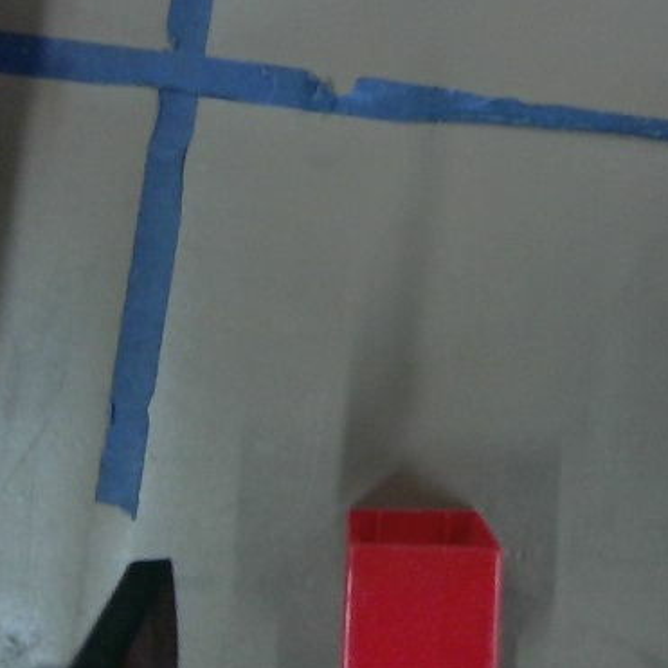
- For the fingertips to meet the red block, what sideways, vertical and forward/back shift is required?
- left by 0.000 metres, down by 0.009 metres, forward by 0.005 metres
